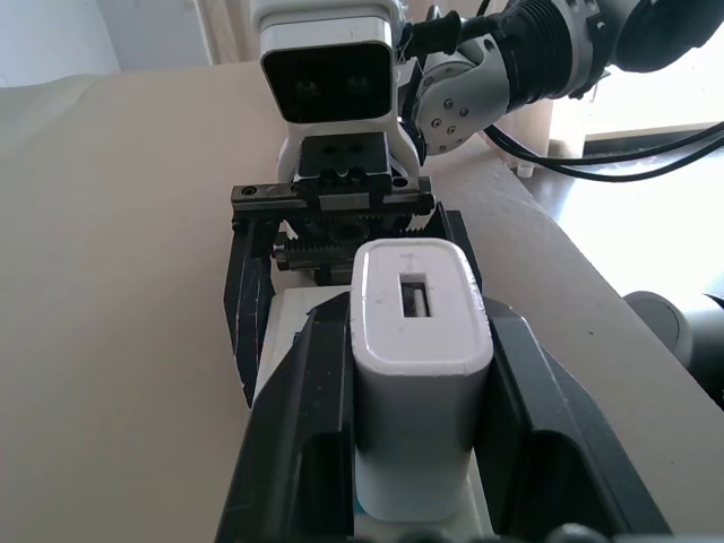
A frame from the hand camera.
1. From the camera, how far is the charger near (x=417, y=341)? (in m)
0.071 meters
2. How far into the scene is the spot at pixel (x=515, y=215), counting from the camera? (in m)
0.252 meters
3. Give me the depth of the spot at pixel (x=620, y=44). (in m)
0.258 meters
